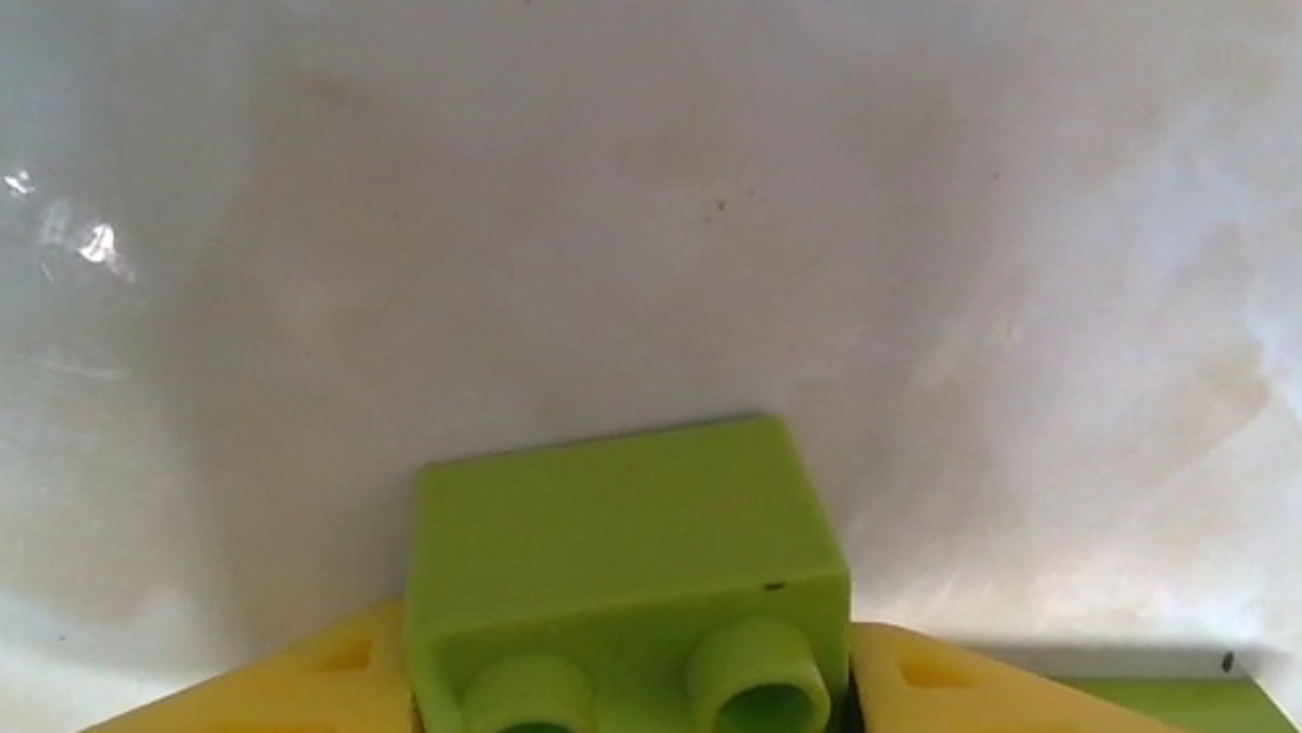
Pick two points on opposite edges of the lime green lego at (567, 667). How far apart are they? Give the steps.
Real span ≈ 3.2 cm
Opposite edges: (409, 667), (847, 667)
Span in pixels = 847 - 409 = 438 px
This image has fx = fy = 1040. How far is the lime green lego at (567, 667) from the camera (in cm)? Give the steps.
Depth = focal length × real span / span in pixels = 1040 × 3.2 / 438 = 7.6 cm
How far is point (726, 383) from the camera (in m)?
0.088
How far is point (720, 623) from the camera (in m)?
0.074
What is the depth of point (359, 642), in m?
0.083
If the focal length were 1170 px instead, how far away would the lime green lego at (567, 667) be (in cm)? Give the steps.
Depth = focal length × real span / span in pixels = 1170 × 3.2 / 438 = 8.5 cm
